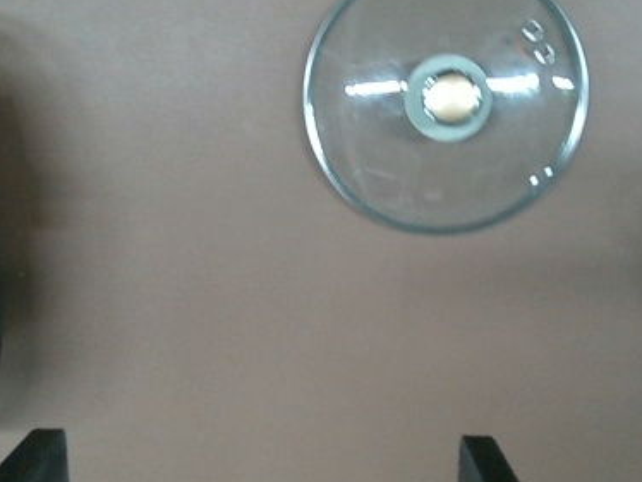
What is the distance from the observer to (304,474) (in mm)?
665

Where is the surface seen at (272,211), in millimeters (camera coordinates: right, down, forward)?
(-45, -27, 610)

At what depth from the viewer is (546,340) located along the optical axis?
62.3cm

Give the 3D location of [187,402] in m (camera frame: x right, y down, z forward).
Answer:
(-0.131, 0.158, 0.656)

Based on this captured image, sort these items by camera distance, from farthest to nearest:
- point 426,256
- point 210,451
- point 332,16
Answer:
point 210,451
point 426,256
point 332,16

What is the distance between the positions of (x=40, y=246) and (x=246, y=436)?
0.272 meters

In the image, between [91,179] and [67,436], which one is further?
[67,436]

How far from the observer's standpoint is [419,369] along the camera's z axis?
636mm

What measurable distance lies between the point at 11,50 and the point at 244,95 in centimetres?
21.8

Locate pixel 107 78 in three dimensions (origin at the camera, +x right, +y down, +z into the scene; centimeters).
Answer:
(-19.3, -14.7, 59.1)

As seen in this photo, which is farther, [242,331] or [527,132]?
[242,331]

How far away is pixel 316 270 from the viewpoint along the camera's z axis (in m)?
0.620

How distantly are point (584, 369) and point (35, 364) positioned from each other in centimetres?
53.0

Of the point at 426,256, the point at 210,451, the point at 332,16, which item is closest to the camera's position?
the point at 332,16

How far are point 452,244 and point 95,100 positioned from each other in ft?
1.149

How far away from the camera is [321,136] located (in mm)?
593

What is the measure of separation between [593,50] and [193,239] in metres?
0.390

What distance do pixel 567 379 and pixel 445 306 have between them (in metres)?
0.135

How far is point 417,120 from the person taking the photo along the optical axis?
564 millimetres

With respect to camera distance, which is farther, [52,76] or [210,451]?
[210,451]

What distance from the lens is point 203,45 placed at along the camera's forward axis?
0.581 meters

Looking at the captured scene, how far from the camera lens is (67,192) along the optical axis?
0.616 m

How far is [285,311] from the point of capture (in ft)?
2.067
